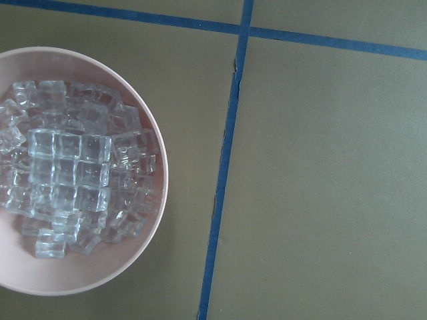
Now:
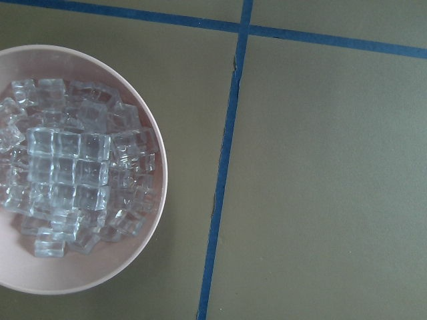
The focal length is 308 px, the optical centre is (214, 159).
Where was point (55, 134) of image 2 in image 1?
[55, 135]
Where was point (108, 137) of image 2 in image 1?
[109, 138]
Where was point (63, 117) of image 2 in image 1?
[64, 118]
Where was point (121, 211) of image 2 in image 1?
[121, 212]
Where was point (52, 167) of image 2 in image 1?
[53, 168]
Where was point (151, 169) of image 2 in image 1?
[152, 170]
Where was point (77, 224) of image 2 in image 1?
[77, 225]
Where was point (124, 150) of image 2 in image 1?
[125, 151]
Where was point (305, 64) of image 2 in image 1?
[305, 65]
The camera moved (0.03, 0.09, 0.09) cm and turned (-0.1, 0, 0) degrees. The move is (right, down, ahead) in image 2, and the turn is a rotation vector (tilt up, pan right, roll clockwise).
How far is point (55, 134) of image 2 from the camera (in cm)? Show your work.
In image 1: (55, 135)
Lens distortion: small
With the camera's turn undone = (55, 135) rotated by (0.1, 0, 0) degrees = (55, 134)
Shift in x = 55 - 55 = 0 px, too small to triangulate
Depth ~ 28.3 cm
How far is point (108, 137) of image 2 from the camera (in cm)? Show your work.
In image 1: (109, 138)
Lens distortion: small
With the camera's turn undone = (109, 138) rotated by (0.1, 0, 0) degrees = (109, 137)
Shift in x = 109 - 108 = 1 px, too small to triangulate
Depth ~ 28.4 cm
